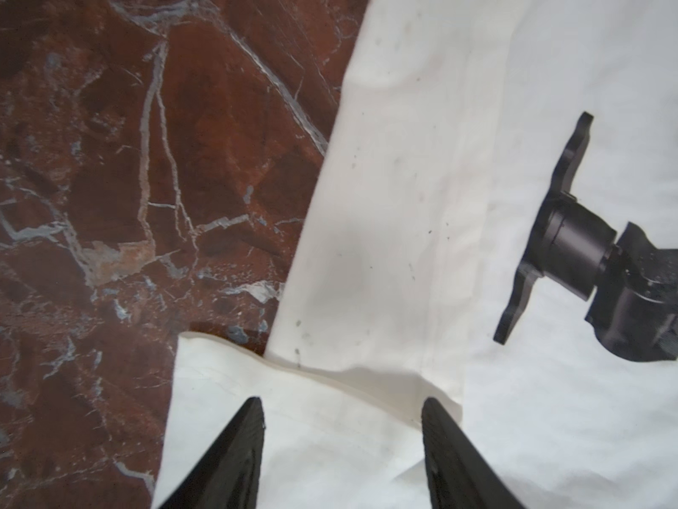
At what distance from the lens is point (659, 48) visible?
0.142 meters

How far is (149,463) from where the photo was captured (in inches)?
5.68

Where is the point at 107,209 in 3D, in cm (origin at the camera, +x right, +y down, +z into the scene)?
(-11.0, -2.0, 13.9)

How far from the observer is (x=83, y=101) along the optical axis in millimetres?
137

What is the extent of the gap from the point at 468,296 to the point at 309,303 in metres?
0.081

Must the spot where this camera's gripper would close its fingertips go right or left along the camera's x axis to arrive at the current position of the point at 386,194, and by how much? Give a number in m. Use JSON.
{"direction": "right", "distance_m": 0.022}

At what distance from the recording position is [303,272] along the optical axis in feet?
0.467

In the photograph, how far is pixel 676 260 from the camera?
14.6 centimetres

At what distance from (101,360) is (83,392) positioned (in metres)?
0.017

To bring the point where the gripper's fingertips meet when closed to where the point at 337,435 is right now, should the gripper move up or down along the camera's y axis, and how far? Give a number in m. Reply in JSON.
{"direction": "down", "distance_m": 0.034}

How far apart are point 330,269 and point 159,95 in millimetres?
112

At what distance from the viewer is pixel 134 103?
0.137 m

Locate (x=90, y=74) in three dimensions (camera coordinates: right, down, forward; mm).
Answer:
(-116, -79, 136)

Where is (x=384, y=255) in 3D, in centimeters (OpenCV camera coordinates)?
(2.3, 0.0, 14.3)

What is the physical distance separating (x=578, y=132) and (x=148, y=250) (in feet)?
0.728

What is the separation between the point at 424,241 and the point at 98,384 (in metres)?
0.173

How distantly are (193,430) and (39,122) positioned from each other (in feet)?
0.509

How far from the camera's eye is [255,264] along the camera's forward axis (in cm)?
14.2

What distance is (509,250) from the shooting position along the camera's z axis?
5.66 inches

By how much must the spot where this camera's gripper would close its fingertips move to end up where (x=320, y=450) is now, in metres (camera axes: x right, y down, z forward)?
(-0.011, 0.041, 0.049)

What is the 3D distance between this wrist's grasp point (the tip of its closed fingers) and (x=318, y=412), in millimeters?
55

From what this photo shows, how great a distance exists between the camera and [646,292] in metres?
0.146
